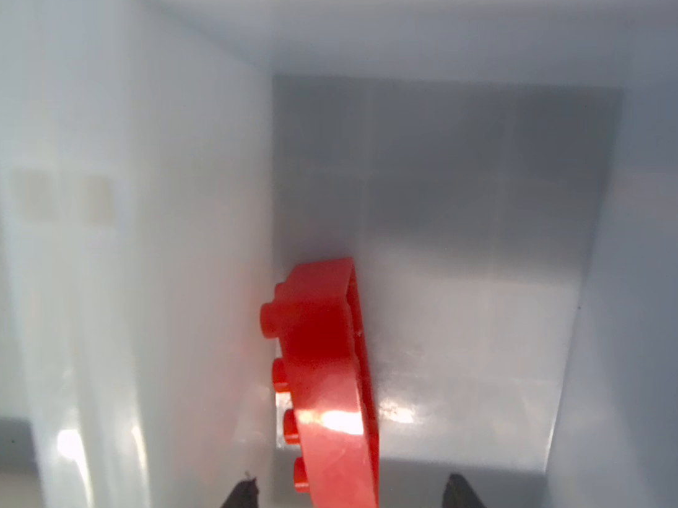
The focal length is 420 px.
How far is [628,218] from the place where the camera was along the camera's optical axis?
0.366 feet

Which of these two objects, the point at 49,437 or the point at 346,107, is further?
the point at 346,107

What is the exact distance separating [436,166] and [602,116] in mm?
48

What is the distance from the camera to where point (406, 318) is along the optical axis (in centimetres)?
13.8

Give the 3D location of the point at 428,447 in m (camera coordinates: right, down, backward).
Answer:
(0.032, 0.065, -0.148)

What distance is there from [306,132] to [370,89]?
2.2 cm

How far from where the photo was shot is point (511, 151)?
125mm

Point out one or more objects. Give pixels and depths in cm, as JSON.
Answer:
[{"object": "red lego", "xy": [327, 384], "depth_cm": 10.8}]

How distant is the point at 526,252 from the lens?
13.1cm

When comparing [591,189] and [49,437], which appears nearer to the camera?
[49,437]

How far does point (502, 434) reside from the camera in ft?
0.47

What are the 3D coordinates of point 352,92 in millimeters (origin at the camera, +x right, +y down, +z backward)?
(4, -45, -125)

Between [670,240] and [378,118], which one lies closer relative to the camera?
[670,240]

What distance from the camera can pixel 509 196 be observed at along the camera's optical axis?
0.419 feet

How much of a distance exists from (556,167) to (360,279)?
0.07 m

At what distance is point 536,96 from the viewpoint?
121mm

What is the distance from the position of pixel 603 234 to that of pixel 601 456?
2.35 inches

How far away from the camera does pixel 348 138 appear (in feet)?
0.42
